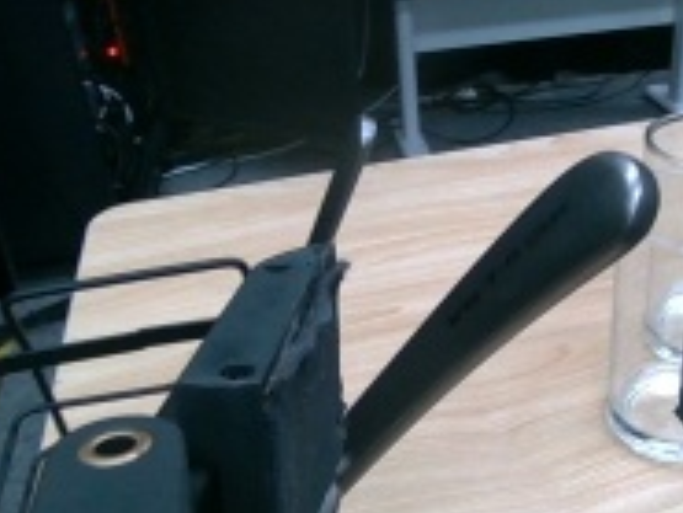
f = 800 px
The camera sees the surface at (79, 97) at a depth of 1.459 meters.
From the look of it, the surface at (134, 455) is 0.069 meters from the camera.
The distance from the camera to the surface at (640, 437) is 0.323 meters.
When the surface at (419, 249) and the surface at (452, 53) are compared by distance to the camera, the closer is the surface at (419, 249).
The surface at (27, 260) appears at a camera distance of 1.596 meters.
From where the picture was taken, the surface at (673, 153) is about 0.343 meters away.
